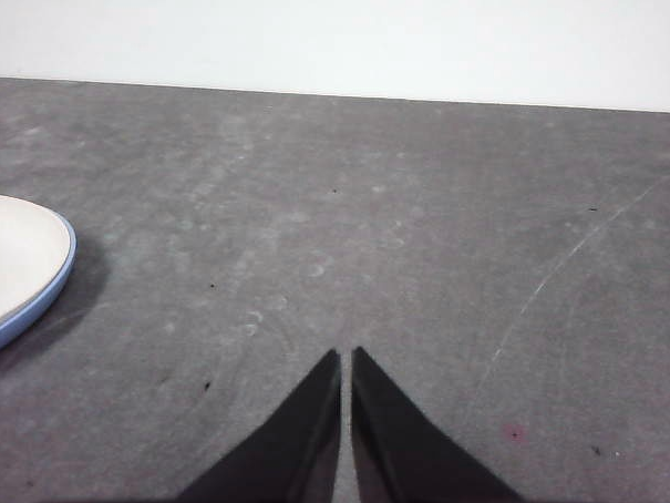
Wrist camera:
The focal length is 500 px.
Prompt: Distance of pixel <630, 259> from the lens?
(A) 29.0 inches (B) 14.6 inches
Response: (B)

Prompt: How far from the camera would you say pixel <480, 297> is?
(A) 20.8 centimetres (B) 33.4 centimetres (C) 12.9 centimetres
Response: (B)

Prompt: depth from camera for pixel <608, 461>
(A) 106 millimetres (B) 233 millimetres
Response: (B)

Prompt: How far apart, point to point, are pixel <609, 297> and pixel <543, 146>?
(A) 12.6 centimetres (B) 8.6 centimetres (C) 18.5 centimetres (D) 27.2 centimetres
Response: (D)

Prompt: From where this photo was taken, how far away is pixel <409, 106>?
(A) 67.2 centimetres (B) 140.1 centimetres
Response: (A)

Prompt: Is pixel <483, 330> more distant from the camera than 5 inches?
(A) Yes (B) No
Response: (A)

